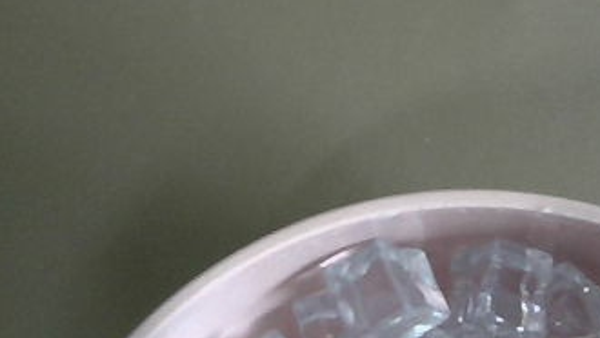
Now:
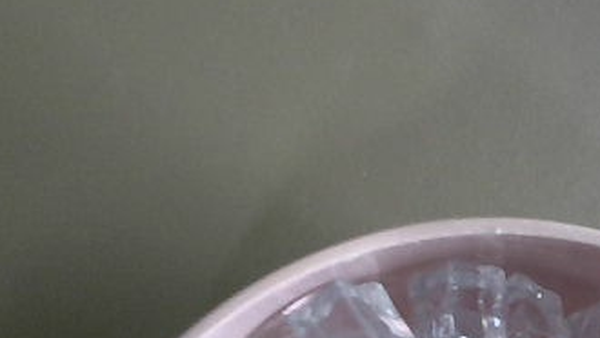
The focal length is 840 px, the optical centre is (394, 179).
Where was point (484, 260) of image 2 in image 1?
[533, 243]
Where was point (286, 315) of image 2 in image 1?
[322, 267]
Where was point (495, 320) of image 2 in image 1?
[535, 307]
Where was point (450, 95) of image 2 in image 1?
[527, 71]
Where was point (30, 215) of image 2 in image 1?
[94, 134]
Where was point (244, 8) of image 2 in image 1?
out of view
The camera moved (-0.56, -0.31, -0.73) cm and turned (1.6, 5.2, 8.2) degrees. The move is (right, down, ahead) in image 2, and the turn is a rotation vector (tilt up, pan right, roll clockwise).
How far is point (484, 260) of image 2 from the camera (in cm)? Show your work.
Match in image 1: (533, 243)
Lens distortion: small
Without the rotation = (533, 243) rotated by (-1.6, -5.2, -8.2) degrees = (465, 251)
Disparity in x = 465 - 484 = -19 px
Pixels from centre = 465 - 394 = 71 px
Depth = (focal length * move right - pixels from centre * move ahead) / disparity = (840 * (-0.56) - 71 * (-0.73)) / (-19) = (-470.4 - (-51.83)) / (-19) = -418.57 / (-19) = 22.0 cm
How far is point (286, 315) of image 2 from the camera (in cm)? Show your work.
Match in image 1: (322, 267)
Lens distortion: small
Without the rotation = (322, 267) rotated by (-1.6, -5.2, -8.2) degrees = (260, 307)
Disparity in x = 260 - 286 = -26 px
Pixels from centre = 260 - 394 = -134 px
Depth = (focal length * move right - pixels from centre * move ahead) / disparity = (840 * (-0.56) - (-134) * (-0.73)) / (-26) = (-470.4 - 97.82) / (-26) = -568.22 / (-26) = 21.9 cm
